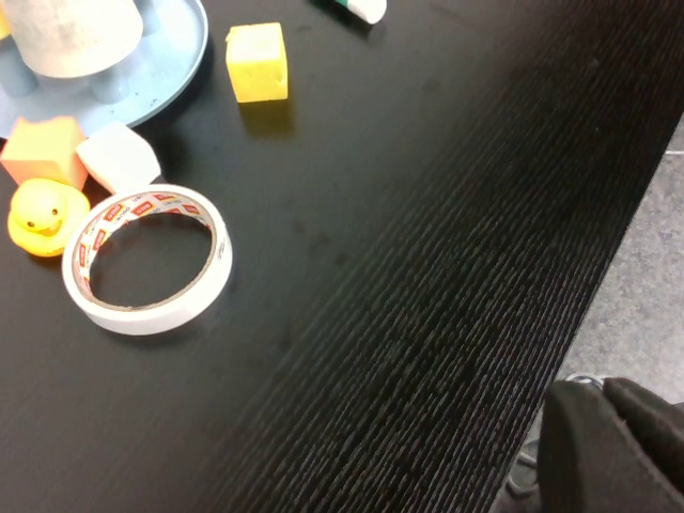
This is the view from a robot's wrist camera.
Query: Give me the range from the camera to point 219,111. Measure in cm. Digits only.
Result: 45.5
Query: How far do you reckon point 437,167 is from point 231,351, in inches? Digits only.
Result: 6.9
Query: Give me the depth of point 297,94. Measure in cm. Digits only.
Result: 46.1
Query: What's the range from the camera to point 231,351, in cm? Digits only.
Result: 34.8
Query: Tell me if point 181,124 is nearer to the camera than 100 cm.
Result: yes
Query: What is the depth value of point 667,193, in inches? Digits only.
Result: 50.1
